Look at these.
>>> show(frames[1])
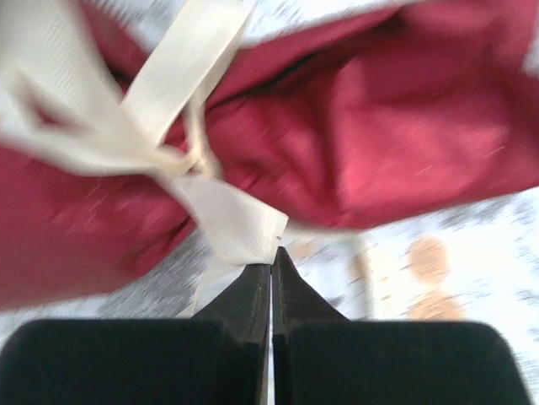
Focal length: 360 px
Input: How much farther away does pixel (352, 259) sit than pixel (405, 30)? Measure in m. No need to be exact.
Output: 0.06 m
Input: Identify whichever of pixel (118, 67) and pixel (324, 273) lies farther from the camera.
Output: pixel (324, 273)
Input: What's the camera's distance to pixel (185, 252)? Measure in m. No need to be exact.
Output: 0.24 m
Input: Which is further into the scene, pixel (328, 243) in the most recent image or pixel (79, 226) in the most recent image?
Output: pixel (328, 243) in the most recent image
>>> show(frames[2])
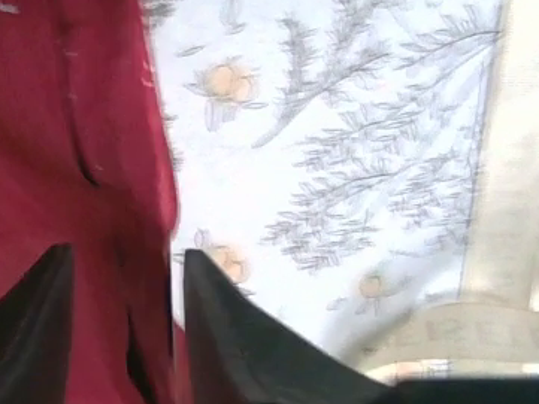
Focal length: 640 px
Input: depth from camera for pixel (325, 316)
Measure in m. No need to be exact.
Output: 0.24 m
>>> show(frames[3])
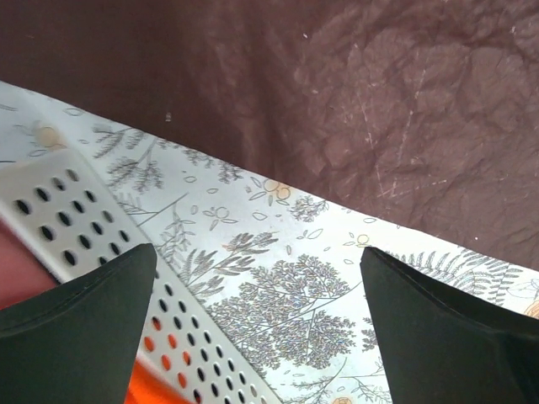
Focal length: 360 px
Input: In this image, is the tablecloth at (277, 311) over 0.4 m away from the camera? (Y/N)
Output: N
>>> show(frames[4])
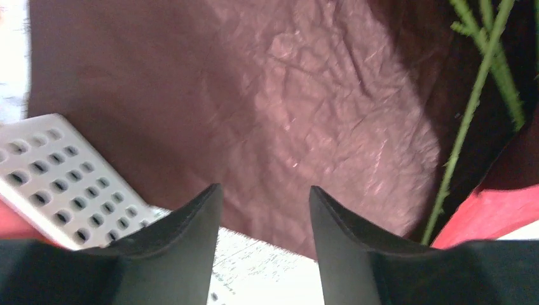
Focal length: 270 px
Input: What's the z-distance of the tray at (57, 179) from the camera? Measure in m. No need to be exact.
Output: 0.16 m
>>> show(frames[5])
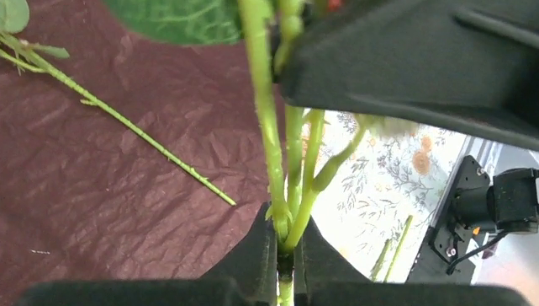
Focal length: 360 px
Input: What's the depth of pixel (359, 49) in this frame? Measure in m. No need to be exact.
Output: 0.07 m
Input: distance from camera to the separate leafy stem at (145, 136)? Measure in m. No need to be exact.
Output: 0.39 m
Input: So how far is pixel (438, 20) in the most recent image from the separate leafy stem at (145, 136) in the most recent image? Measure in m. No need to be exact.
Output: 0.36 m
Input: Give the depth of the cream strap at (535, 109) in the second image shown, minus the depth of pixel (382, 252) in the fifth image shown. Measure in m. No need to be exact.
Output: -0.26 m
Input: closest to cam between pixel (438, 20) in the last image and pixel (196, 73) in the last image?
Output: pixel (438, 20) in the last image
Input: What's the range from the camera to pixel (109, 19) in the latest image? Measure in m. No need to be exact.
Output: 0.40 m
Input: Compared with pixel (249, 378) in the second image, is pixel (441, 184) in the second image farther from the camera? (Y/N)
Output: Y
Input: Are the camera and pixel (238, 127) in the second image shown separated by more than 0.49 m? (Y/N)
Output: N
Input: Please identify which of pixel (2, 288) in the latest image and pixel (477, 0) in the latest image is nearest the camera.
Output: pixel (477, 0) in the latest image
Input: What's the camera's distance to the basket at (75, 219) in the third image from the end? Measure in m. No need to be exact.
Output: 0.18 m
